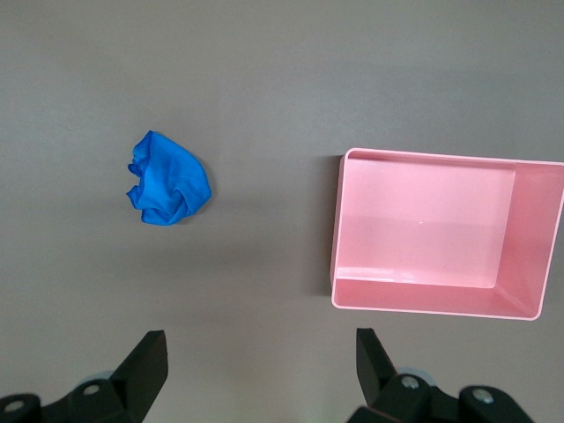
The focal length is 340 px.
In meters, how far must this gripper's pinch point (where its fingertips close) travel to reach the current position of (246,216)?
0.442

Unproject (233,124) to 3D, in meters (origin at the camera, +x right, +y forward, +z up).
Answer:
(-0.084, 0.571, 0.148)

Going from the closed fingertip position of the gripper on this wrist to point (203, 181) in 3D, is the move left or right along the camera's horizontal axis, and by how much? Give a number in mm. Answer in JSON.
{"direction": "left", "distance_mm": 123}

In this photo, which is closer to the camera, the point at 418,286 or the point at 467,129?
the point at 467,129

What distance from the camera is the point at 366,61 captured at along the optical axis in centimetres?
54.8

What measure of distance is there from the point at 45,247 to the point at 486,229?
0.789 m

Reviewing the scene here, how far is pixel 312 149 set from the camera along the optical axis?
0.575 meters

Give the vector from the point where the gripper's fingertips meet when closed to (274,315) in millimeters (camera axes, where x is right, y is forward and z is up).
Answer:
(-7, 467, -129)

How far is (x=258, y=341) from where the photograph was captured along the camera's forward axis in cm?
64.1

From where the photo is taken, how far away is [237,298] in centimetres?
62.6

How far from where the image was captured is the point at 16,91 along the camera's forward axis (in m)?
0.565

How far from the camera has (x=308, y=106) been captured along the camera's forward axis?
0.563 meters

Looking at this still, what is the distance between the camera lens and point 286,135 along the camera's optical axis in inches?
22.53

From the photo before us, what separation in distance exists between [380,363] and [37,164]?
67.3 centimetres

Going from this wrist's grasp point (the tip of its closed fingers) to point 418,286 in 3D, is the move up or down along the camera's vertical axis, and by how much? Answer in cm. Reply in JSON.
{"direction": "down", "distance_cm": 7.1}

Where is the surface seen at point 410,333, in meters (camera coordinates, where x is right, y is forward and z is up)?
(0.235, 0.632, -0.225)

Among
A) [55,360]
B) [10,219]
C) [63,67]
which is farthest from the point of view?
[55,360]

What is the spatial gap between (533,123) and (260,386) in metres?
0.676

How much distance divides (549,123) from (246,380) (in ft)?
2.311

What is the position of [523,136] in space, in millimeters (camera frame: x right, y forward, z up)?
(400, 566, 129)

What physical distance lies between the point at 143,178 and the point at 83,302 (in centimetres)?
28.5

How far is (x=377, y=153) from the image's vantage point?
524 mm

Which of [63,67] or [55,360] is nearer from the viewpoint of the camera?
[63,67]

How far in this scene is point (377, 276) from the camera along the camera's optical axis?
61.1cm

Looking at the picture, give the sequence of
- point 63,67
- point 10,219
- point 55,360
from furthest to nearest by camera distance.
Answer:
point 55,360, point 10,219, point 63,67

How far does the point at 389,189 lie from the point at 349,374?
0.359 metres

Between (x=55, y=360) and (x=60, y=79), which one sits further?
(x=55, y=360)
